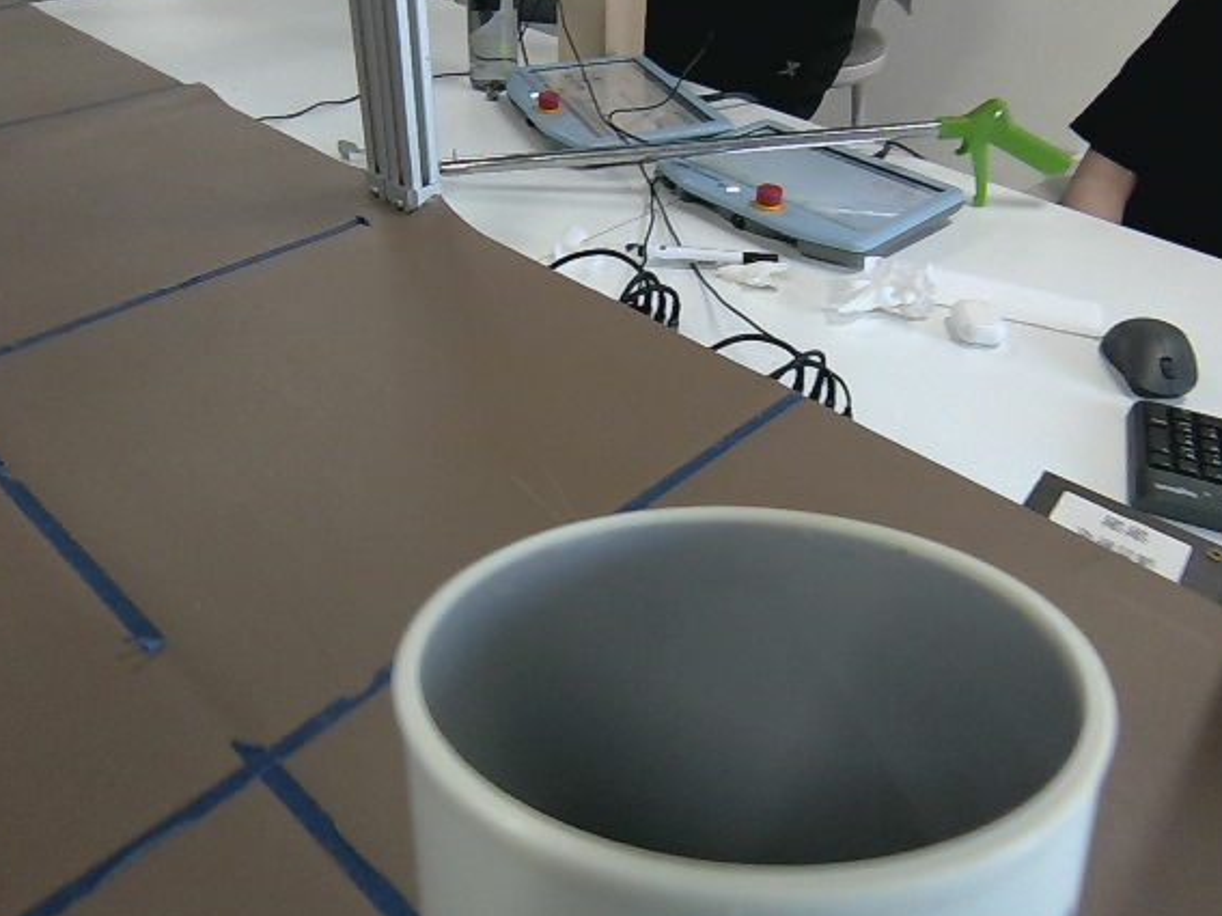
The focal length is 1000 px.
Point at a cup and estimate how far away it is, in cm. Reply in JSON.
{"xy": [720, 740], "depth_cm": 15.4}
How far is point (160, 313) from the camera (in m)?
0.711
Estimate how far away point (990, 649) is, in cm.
12.6
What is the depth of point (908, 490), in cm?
59.6
